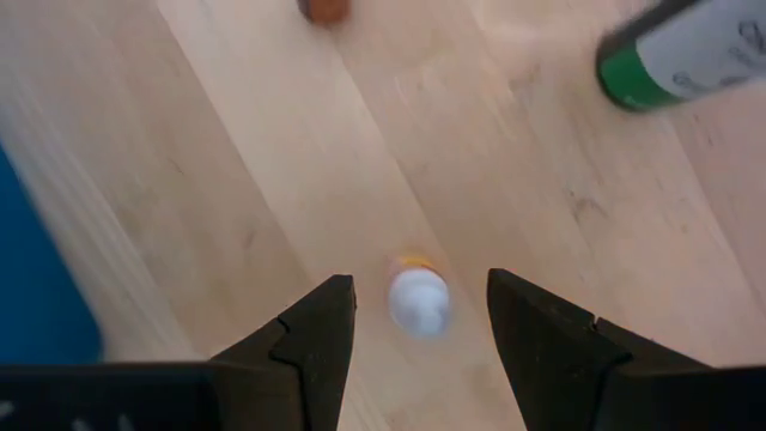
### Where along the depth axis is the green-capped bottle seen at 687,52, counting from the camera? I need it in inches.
4.0 inches

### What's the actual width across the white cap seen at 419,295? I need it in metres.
0.016 metres

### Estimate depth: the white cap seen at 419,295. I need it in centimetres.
10.1 centimetres

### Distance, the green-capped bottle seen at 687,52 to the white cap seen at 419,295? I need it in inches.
3.7 inches

